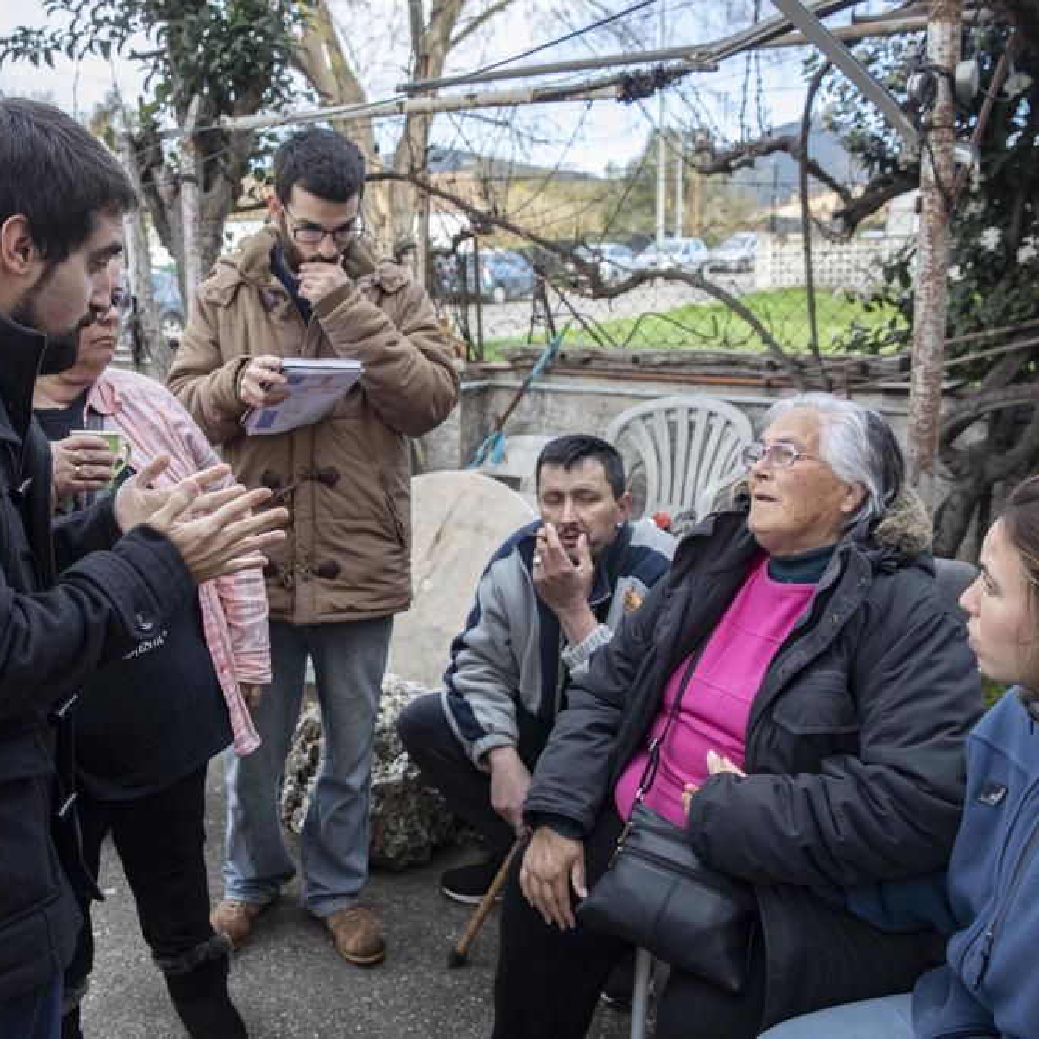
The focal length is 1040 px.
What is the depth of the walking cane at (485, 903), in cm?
267.0
